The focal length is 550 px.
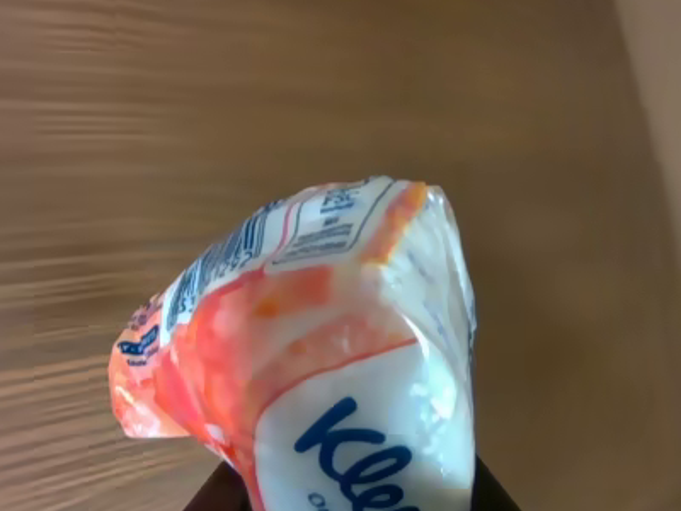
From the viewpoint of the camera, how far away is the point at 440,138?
237 mm

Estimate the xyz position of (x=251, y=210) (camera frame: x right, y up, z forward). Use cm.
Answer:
(-3.0, 1.5, 18.7)

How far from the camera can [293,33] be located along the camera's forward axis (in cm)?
21.0

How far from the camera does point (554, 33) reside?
0.295 m

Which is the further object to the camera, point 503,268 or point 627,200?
point 627,200

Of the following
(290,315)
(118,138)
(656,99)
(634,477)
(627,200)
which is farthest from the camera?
(656,99)

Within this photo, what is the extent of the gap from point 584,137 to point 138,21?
8.93 inches

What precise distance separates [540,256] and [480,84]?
0.281 ft

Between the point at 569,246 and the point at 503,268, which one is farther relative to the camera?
the point at 569,246

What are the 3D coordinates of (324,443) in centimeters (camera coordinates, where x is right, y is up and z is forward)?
(-0.2, -2.0, 6.0)

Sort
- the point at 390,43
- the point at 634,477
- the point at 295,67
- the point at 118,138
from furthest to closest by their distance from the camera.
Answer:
the point at 634,477 → the point at 390,43 → the point at 295,67 → the point at 118,138

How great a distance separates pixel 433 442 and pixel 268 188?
14.3cm

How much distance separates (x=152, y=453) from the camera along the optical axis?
0.520ft

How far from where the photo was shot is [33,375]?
14.8 centimetres

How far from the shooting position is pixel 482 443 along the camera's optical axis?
21.9 centimetres

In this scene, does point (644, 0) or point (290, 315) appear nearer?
point (290, 315)

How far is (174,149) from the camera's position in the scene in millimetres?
179

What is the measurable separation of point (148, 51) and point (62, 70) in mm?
28

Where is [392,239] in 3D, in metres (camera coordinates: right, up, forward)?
(0.006, 0.002, 0.064)

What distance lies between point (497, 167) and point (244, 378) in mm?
214

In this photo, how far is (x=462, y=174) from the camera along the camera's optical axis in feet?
0.787

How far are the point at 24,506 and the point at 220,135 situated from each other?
12.0 centimetres

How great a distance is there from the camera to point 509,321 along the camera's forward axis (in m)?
0.238
